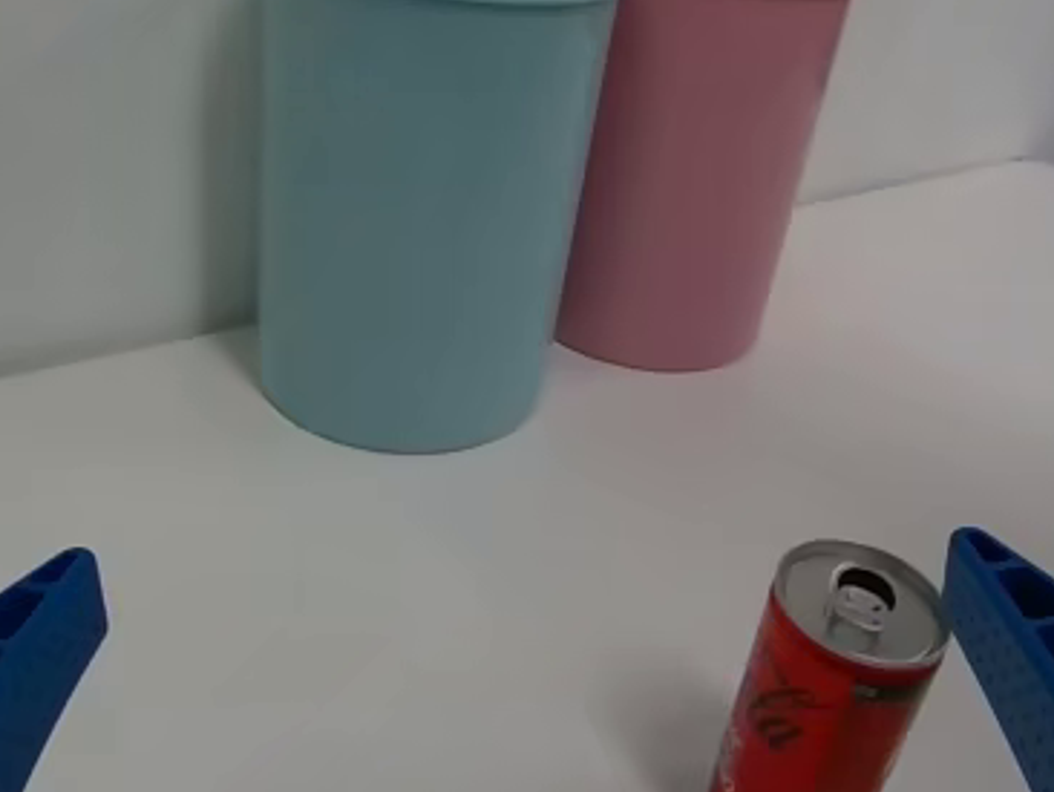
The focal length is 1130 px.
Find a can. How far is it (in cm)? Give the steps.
Position in the image: (827, 715)
Endpoints: (739, 691), (900, 745)
Span in the image = sqrt((900 - 739)^2 + (745 - 691)^2) = 170 px
Physical span ≈ 4.8 cm
Depth = focal length * physical span / span in the image = 1130 * 4.8 / 170 = 31.9 cm
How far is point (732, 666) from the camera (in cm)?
44.0
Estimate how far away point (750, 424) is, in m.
0.600
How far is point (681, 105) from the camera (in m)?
0.566
